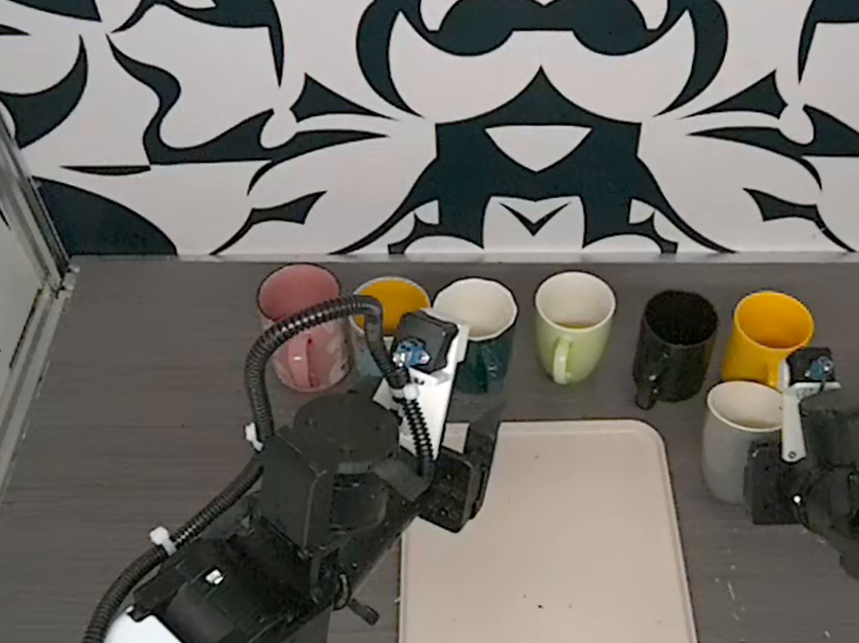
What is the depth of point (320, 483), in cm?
51.6
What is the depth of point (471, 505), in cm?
67.8
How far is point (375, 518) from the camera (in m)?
0.563
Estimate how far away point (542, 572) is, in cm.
96.6
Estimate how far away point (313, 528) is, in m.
0.535
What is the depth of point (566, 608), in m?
0.946
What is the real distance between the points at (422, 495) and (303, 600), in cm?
11.3
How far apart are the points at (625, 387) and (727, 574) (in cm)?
23.7
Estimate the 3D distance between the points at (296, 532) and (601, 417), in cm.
60.5
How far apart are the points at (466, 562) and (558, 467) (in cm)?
14.4
